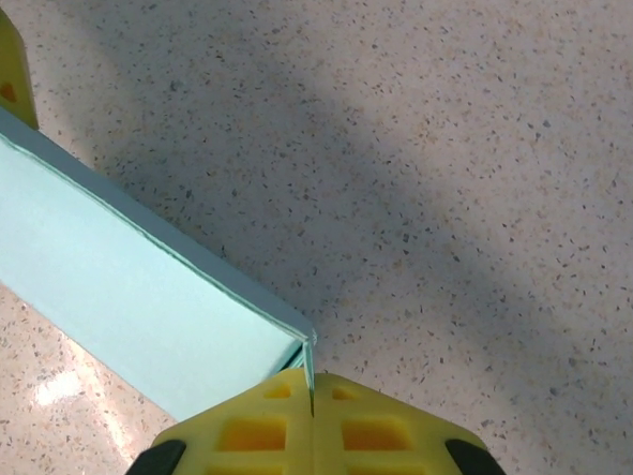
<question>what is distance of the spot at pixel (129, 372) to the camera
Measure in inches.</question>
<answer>4.6 in</answer>
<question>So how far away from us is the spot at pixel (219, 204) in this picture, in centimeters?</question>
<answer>23.6 cm</answer>
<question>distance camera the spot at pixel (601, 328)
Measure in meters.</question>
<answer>0.211 m</answer>
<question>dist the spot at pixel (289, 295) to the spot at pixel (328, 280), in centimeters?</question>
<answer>2.2 cm</answer>
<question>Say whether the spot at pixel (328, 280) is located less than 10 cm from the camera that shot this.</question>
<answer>no</answer>
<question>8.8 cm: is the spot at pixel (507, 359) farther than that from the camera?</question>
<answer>yes</answer>
